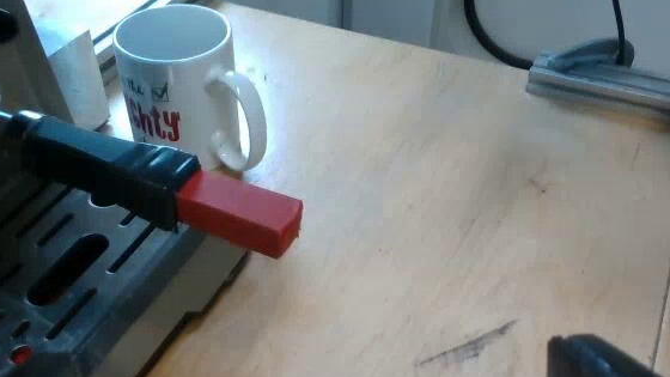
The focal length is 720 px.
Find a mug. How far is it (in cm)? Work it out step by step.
Location: (177, 81)
Edge pixels: (125, 106), (248, 77)
Size in the image = √((248 - 125)² + (106 - 77)²) = 126 px
Actual size ≈ 9.1 cm
Distance = focal length × actual size / size in the image = 720 × 9.1 / 126 = 52.0 cm
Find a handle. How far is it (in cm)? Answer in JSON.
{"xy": [103, 159], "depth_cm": 29.1}
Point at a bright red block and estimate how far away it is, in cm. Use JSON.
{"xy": [242, 217], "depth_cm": 27.4}
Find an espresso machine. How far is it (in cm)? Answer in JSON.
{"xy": [12, 326], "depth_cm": 35.7}
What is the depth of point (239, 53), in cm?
66.2
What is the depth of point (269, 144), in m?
0.561
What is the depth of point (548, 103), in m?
0.597
